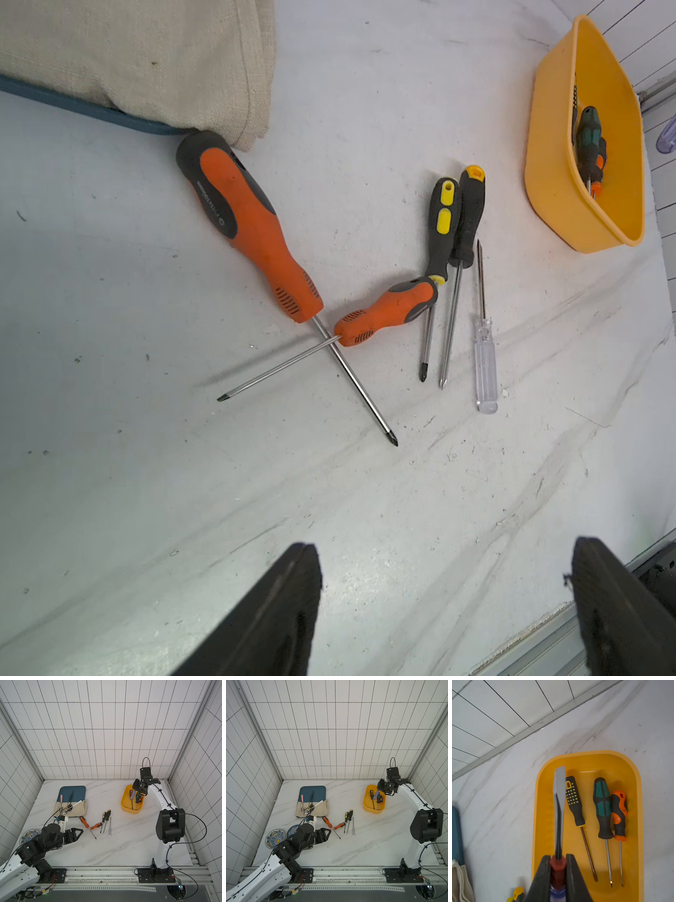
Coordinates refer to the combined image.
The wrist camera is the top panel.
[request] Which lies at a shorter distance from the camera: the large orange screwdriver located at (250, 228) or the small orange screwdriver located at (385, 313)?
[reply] large orange screwdriver
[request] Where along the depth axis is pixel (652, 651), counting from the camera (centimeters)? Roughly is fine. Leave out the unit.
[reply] 5
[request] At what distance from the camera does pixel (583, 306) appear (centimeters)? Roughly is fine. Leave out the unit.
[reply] 40
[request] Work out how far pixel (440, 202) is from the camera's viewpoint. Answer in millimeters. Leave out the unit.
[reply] 285
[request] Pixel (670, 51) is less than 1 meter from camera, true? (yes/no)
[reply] yes
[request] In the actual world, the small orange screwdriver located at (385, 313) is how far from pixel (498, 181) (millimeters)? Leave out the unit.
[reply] 217
